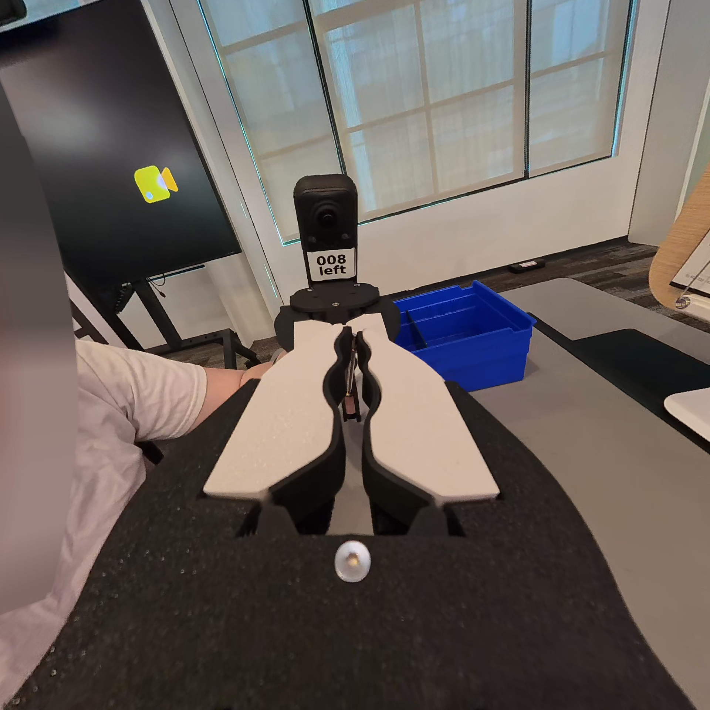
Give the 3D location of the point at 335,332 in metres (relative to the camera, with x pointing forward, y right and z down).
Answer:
(0.118, -0.008, -0.009)

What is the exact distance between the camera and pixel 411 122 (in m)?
2.391

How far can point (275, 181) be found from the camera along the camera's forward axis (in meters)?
2.537

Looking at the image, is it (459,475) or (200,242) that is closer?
(459,475)

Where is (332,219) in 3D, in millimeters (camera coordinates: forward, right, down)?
(220, -16, -100)

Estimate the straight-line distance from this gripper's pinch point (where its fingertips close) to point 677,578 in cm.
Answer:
31.8

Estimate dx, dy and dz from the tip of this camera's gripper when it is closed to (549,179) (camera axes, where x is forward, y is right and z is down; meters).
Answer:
(2.394, 1.656, -1.481)

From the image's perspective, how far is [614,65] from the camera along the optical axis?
2.258 m

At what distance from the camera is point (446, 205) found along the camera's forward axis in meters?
2.609

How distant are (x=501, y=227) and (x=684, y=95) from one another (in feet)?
4.371

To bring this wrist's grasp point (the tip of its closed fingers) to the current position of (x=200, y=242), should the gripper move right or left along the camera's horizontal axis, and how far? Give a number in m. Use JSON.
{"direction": "left", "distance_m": 0.778}

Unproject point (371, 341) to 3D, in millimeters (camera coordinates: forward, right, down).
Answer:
(113, 6, -5)

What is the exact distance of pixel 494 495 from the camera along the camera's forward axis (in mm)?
63

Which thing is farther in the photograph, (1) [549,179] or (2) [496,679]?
(1) [549,179]

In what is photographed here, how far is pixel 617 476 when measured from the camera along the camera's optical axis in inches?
11.92

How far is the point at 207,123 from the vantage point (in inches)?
84.22

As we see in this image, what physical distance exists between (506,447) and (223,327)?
3.224m

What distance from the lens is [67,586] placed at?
0.292 metres

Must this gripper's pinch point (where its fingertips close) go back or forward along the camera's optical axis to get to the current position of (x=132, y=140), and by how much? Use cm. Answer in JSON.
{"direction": "forward", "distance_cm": 113.9}

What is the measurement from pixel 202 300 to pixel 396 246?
190.5 centimetres

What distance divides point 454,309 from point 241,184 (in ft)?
8.472

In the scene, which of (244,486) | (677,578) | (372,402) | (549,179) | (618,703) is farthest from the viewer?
(549,179)

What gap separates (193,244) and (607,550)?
177.3cm

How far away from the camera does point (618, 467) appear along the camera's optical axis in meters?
0.309

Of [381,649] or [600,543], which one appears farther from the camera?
[600,543]

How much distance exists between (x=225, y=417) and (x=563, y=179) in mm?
3410

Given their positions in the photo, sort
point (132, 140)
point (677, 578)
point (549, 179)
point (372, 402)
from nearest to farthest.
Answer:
point (372, 402) → point (677, 578) → point (132, 140) → point (549, 179)
